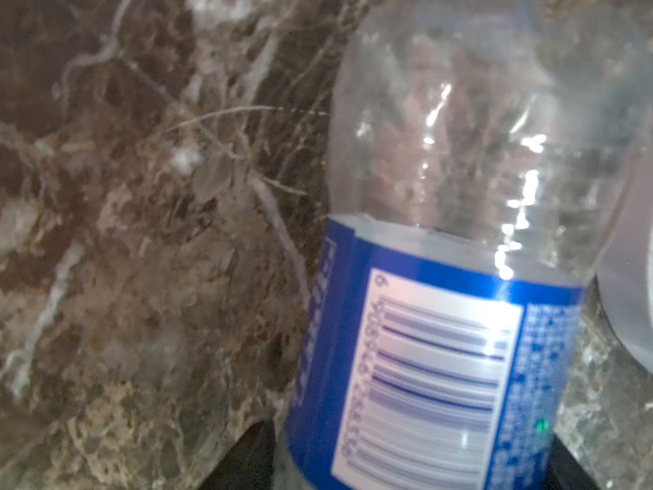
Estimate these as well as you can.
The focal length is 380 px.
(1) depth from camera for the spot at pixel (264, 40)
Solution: around 4.6in
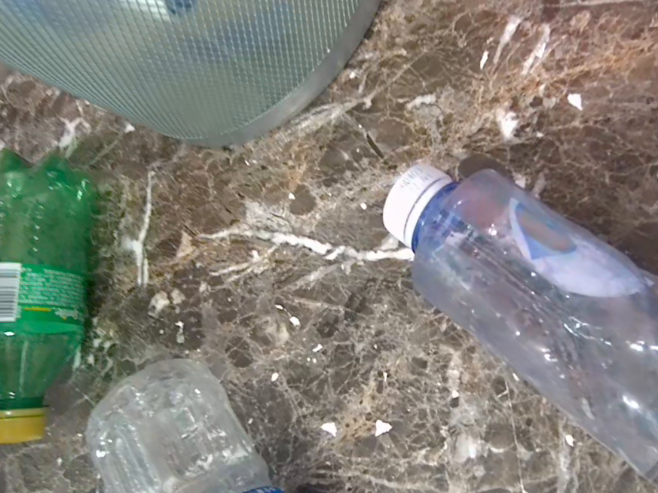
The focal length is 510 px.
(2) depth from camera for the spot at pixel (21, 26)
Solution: around 8.2in
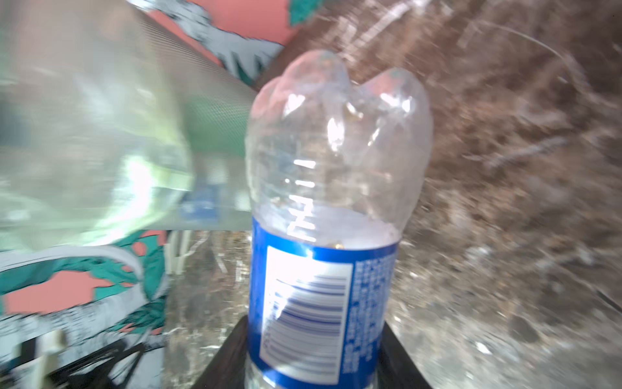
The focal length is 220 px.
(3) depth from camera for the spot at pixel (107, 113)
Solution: around 6.2in
